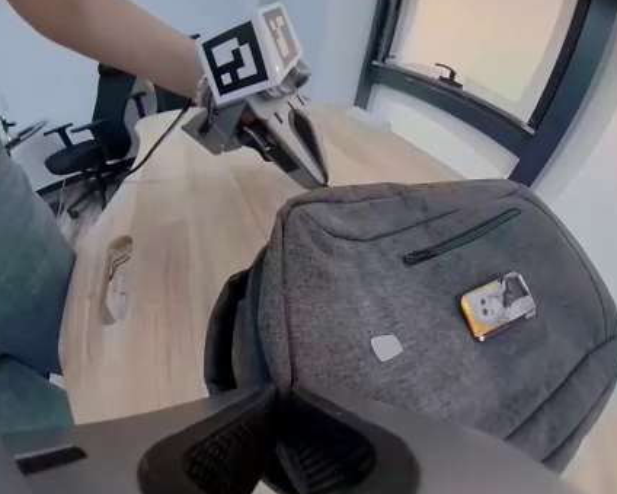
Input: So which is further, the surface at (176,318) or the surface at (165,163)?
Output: the surface at (165,163)
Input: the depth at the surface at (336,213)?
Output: 20.2 cm
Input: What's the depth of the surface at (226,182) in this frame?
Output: 31.2 cm
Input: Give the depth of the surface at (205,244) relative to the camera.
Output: 22.3 cm
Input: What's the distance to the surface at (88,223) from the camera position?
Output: 113.7 cm
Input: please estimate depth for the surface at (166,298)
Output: 17.1 cm
